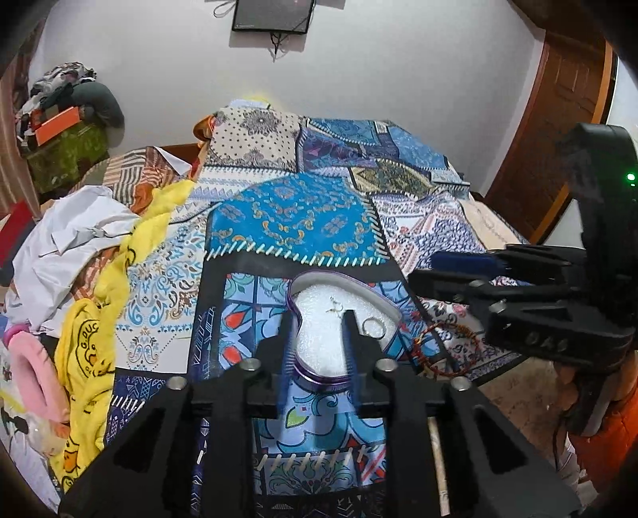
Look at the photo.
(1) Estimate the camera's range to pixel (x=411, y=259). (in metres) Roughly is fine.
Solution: Approx. 0.29 m.
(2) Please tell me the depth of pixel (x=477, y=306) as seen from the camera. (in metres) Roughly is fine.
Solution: Approx. 0.10 m.
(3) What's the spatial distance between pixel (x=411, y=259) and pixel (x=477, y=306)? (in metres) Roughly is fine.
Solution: Approx. 0.19 m.
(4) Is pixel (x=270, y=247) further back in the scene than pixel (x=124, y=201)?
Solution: No.
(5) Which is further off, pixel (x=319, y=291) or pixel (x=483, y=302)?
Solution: Pixel (x=319, y=291).
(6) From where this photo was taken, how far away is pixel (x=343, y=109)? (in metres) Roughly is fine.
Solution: Approx. 1.31 m.
